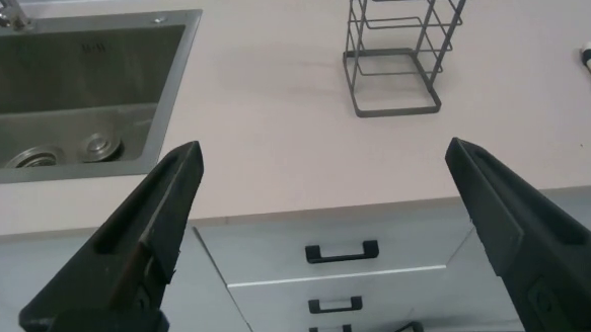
Judging by eye, the spot at (8, 279) is 45.2 cm from the camera.
Judging by eye, the spot at (190, 242) is 41.1 cm from the camera.
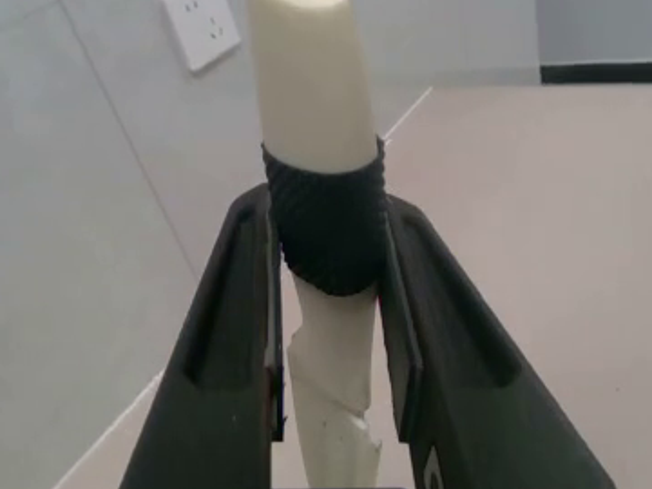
Judging by eye, the spot at (87, 60) is 54.1 cm from the camera.
Judging by eye, the cream handle at (303, 35) is 8.1 cm from the camera.
